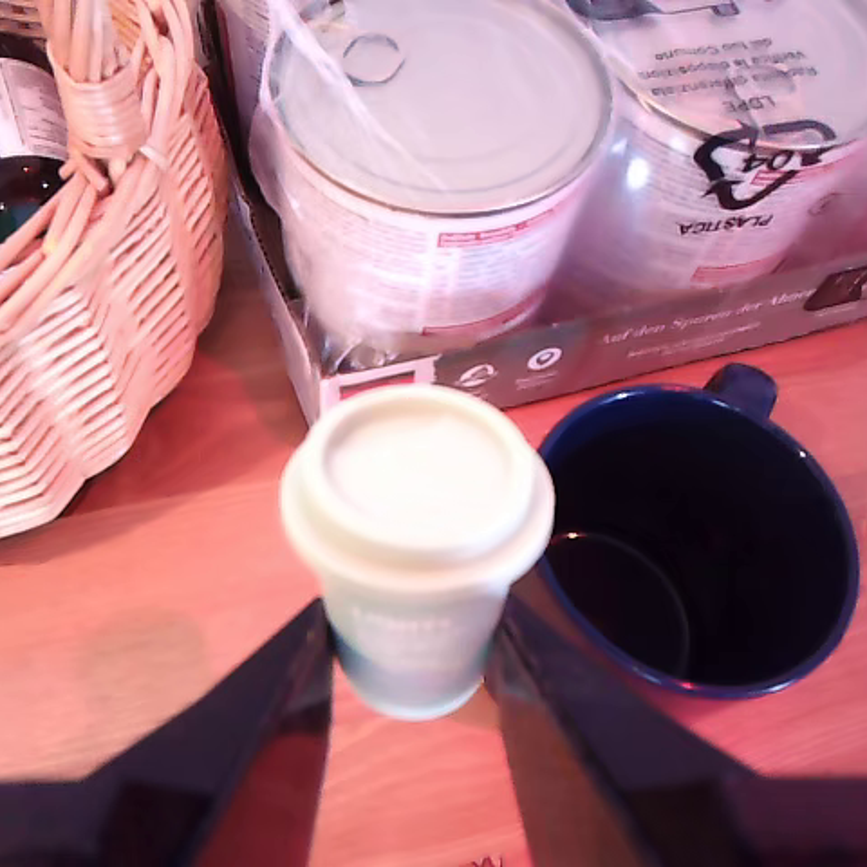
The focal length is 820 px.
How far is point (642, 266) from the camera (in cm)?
26.7
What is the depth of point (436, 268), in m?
0.224
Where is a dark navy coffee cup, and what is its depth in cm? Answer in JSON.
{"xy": [703, 551], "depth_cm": 24.9}
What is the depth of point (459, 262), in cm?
22.3
